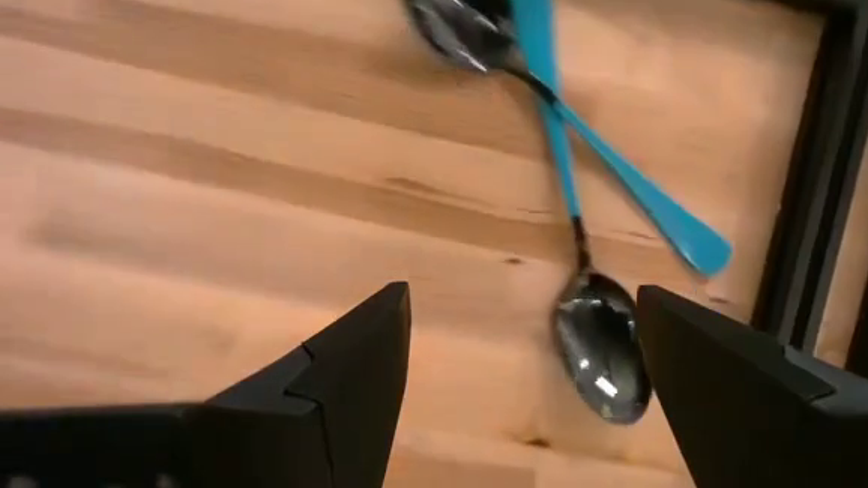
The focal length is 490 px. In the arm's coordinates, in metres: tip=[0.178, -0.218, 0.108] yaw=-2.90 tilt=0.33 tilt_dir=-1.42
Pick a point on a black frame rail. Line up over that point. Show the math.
Black frame rail: pixel (819, 159)
Where the gripper would land: (504, 250)
Offset right in the picture ≈ 0.149 m
Offset up in the picture ≈ 0.043 m
Picture right, in the arm's axes = (cos(yaw), sin(yaw)) = (cos(-2.90), sin(-2.90)) = (-0.971, -0.239)
Picture up, in the arm's axes = (-sin(yaw), cos(yaw)) = (0.239, -0.971)
Move = offset right * picture right + offset up * picture up = 0.149 * (-0.971, -0.239) + 0.043 * (0.239, -0.971) = (-0.134, -0.077) m
Target = tip + move = (0.178, -0.218) + (-0.134, -0.077) = (0.044, -0.295) m
Distance to move = sqrt((-0.134)^2 + (-0.077)^2) = 0.155 m
Lined up before moving (within 0.02 m)? 0.155 >= 0.02, so no
